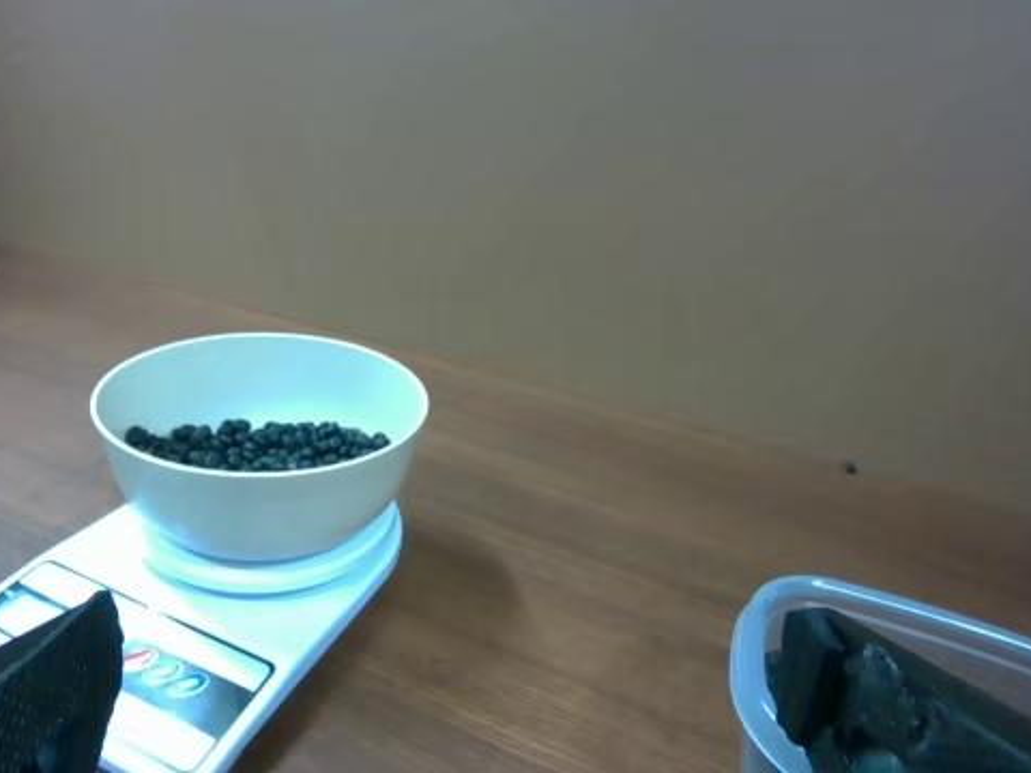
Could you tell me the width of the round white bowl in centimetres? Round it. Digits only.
13

